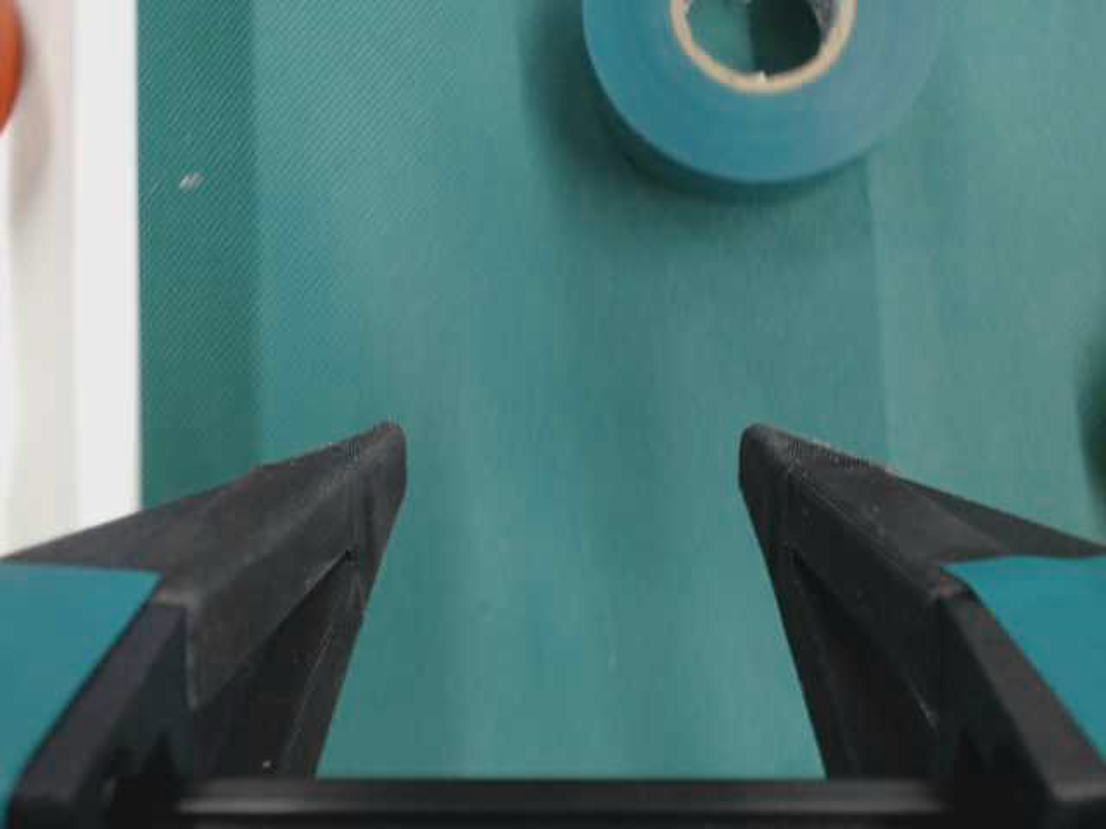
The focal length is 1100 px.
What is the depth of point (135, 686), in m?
0.089
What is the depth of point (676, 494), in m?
0.228
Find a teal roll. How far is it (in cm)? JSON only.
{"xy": [761, 104], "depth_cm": 22.0}
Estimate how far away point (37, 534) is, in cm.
22.7
